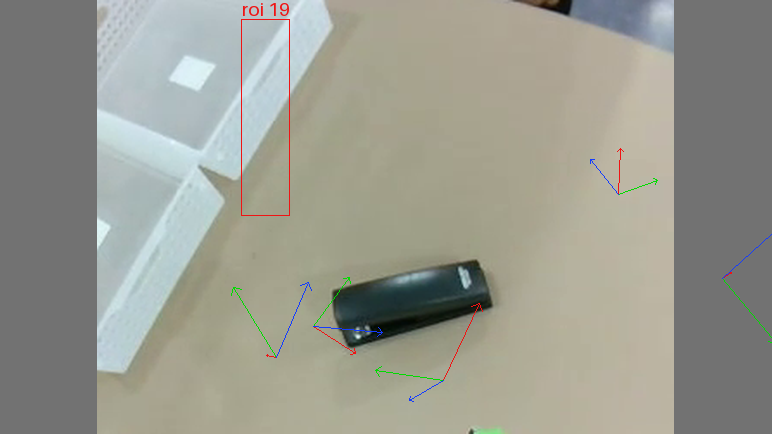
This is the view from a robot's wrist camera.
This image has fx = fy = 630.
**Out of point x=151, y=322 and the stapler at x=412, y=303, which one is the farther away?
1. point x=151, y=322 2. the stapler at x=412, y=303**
1. point x=151, y=322

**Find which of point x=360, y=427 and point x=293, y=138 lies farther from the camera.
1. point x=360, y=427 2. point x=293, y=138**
2. point x=293, y=138

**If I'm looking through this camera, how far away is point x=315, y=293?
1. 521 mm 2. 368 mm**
1. 521 mm

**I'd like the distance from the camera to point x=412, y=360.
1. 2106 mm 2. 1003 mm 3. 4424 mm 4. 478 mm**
4. 478 mm

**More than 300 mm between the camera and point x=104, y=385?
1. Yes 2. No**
1. Yes

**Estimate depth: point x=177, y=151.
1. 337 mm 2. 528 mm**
2. 528 mm

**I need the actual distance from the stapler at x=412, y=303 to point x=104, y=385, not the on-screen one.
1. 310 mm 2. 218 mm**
1. 310 mm

